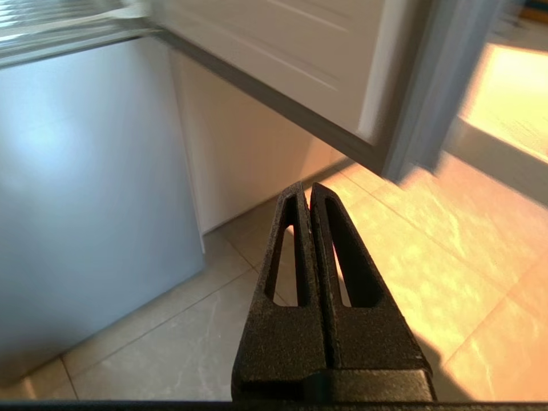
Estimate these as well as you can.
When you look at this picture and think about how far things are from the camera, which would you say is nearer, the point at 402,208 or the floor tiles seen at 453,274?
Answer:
the floor tiles seen at 453,274
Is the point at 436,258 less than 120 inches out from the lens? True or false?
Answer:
true
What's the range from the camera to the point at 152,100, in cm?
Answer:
75.4 centimeters
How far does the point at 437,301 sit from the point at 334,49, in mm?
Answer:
1059 millimeters
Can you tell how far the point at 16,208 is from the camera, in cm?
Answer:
69.4 centimeters
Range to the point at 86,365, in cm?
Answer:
100.0 centimeters
